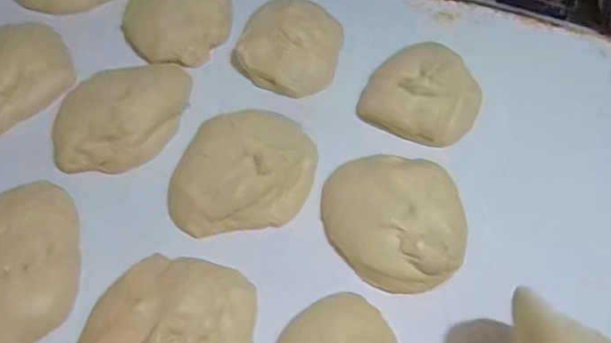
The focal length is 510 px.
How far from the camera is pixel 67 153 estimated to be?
812 mm

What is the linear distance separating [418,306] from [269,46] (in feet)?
2.035

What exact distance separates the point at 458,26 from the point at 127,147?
0.704 meters

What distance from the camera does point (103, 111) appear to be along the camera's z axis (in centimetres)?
79.3

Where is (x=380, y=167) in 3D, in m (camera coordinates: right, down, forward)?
(0.113, -0.006, 0.769)

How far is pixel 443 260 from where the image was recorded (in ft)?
2.313

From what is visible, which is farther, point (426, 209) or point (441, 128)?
point (441, 128)

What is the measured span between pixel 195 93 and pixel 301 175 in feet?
1.039

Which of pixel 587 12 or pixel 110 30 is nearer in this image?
pixel 110 30

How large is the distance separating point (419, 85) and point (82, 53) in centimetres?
69.0

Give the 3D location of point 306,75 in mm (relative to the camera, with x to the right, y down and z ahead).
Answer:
(2, -175, 927)

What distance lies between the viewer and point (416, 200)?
735 mm

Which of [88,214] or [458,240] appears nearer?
[458,240]

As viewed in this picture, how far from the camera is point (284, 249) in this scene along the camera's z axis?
3.692 ft

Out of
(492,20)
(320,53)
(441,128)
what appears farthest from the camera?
(492,20)

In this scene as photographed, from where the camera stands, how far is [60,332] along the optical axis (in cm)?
69.7

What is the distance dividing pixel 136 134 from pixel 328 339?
0.430 m

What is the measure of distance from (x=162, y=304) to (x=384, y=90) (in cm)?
49.1

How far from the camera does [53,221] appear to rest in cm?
71.6

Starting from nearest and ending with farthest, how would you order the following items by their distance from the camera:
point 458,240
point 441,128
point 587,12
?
point 458,240 < point 441,128 < point 587,12

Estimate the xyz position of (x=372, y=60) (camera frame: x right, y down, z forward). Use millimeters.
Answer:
(148, -247, 1127)

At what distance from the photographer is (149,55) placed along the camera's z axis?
0.921 metres

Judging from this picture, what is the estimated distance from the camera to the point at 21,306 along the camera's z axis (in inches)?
26.88
